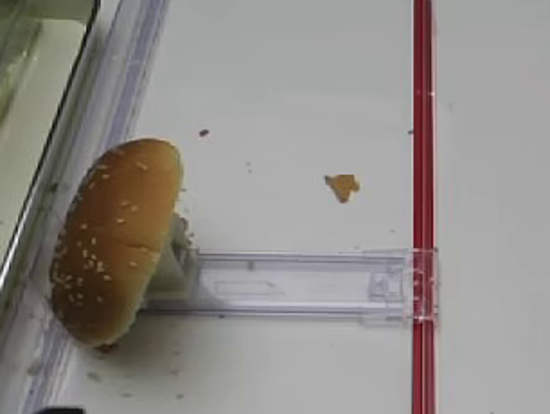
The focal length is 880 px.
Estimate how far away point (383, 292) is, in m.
0.409
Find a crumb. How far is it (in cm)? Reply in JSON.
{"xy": [340, 186], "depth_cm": 45.0}
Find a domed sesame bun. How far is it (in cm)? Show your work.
Pixel: (117, 265)
Edge pixels: (70, 329), (159, 141)
Span in the image = √((159 − 70)² + (329 − 141)²) = 208 px
Actual span ≈ 8.4 cm
Depth = focal length × actual span / span in the image = 880 × 8.4 / 208 = 35.5 cm
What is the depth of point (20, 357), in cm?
38.6
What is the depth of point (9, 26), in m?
0.475
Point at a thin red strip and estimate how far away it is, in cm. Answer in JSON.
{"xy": [423, 297], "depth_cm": 40.7}
